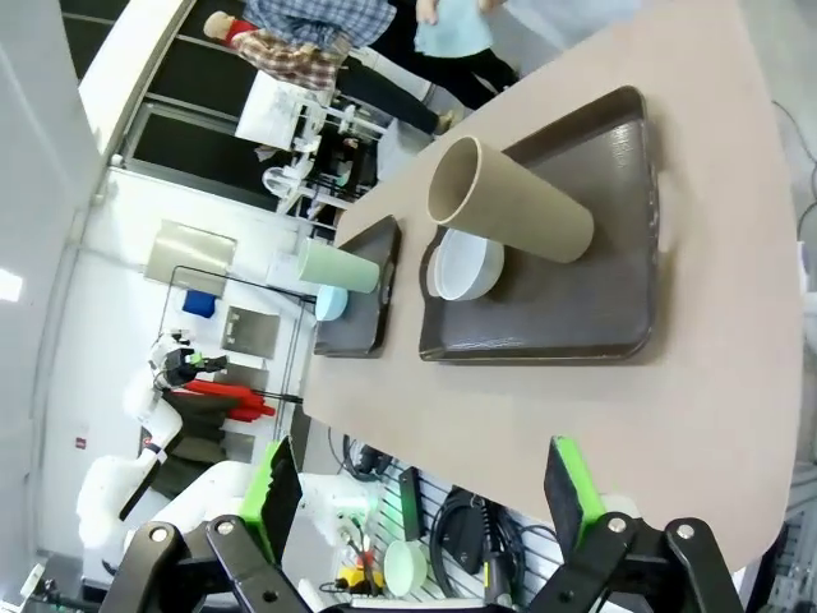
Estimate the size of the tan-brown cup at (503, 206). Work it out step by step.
Real size ≈ 17.3 cm
Endpoints: (435, 169), (585, 251)
Size in pixels = √((585 − 435)² + (251 − 169)²) = 171 px
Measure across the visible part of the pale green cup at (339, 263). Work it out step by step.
Real size ≈ 6.8 cm
Endpoints: (335, 284), (342, 251)
Size in pixels = √((342 − 335)² + (284 − 251)²) = 34 px
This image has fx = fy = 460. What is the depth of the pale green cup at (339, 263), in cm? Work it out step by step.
Depth = focal length × real size ÷ size in pixels = 460 × 6.8 ÷ 34 = 92.0 cm
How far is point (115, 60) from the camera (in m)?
3.008
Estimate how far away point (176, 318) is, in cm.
383.9
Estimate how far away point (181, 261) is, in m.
3.838
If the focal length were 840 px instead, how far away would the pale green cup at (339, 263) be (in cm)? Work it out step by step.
Depth = focal length × real size ÷ size in pixels = 840 × 6.8 ÷ 34 = 168.0 cm
